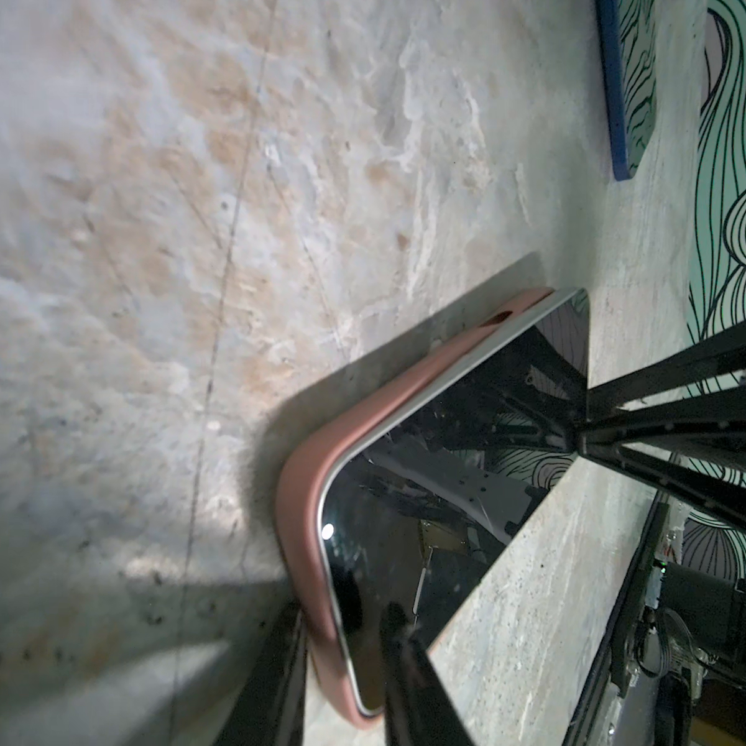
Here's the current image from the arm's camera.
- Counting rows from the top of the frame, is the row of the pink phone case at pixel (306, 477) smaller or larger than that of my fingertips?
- The row number is smaller for the pink phone case at pixel (306, 477).
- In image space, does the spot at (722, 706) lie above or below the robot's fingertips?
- The spot at (722, 706) appears below the robot's fingertips in the photo.
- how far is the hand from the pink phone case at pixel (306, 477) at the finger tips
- That's about 1.4 in.
